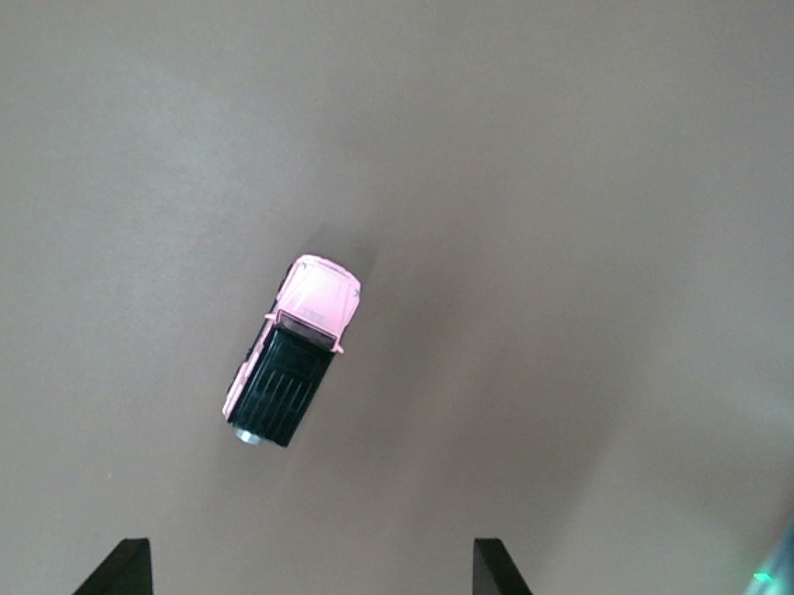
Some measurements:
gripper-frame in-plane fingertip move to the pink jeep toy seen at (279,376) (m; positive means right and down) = -0.034, -0.025
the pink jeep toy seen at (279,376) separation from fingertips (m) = 0.193
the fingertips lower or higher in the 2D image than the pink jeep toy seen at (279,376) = lower
